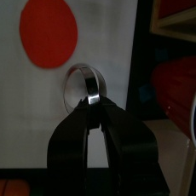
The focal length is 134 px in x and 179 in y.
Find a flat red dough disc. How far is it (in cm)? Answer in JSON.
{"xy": [48, 27], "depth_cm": 22.0}
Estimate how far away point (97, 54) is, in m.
0.238
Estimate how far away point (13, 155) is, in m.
0.240
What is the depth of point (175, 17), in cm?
19.9
